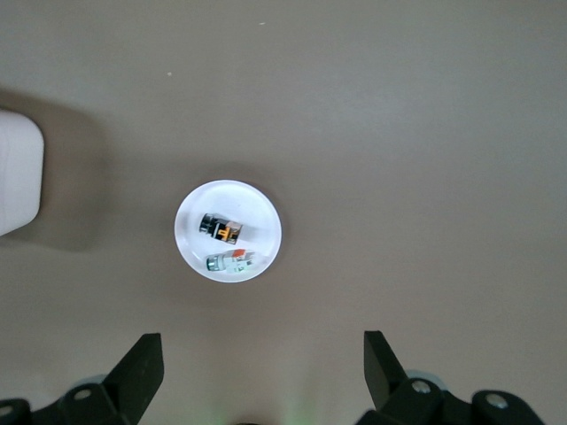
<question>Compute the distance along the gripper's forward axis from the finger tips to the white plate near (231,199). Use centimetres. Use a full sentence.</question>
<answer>The forward offset of the white plate from the gripper's fingertips along the gripper's pointing direction is 43 cm.</answer>
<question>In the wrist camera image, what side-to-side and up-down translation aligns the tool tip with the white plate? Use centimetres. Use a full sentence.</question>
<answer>Before approaching the white plate, the arm must first move 8 cm left and 3 cm up.</answer>
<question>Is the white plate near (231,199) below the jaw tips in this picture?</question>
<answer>No.</answer>
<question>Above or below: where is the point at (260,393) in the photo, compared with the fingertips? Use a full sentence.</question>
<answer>In the photo, the point at (260,393) is below the fingertips.</answer>
